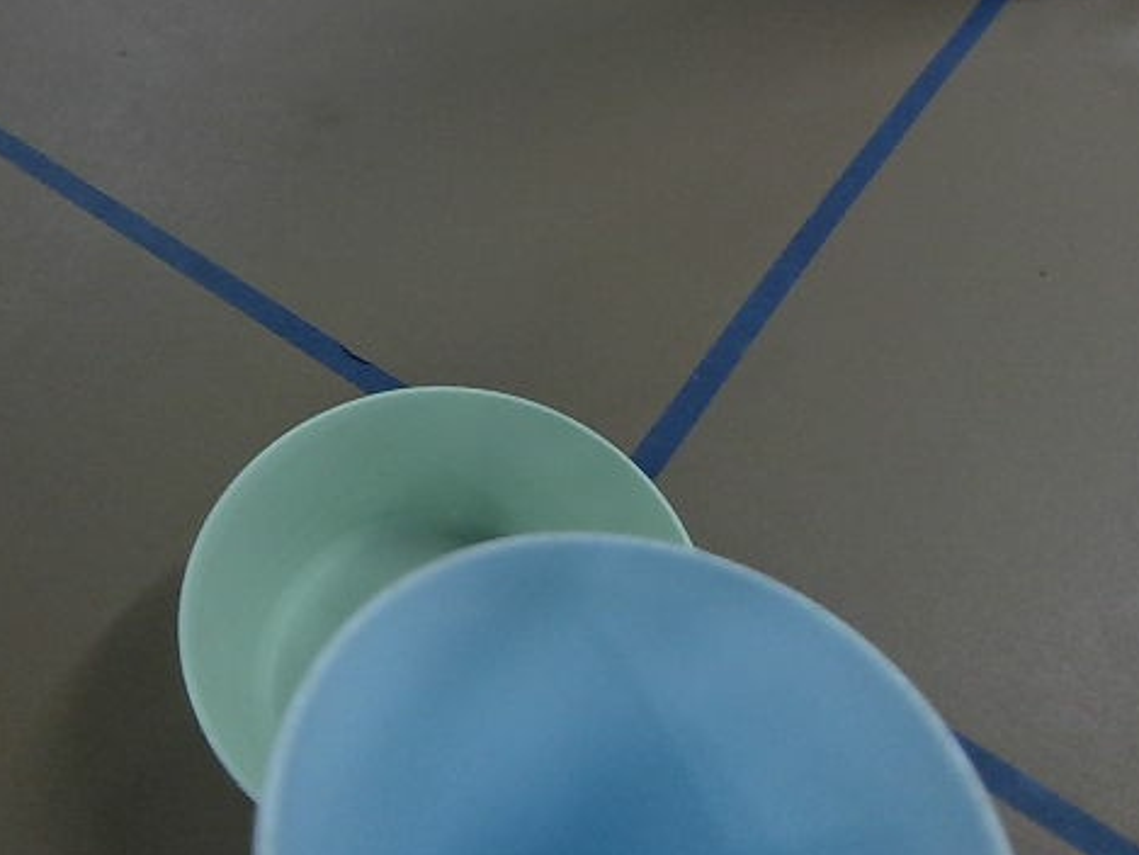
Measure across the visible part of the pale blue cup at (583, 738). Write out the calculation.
Real size ≈ 8.3 cm
Endpoints: (280, 738), (953, 738)
Size in the image = 953 − 280 = 673 px
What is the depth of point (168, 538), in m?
0.316
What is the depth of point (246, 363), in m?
0.357
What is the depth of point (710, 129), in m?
0.437
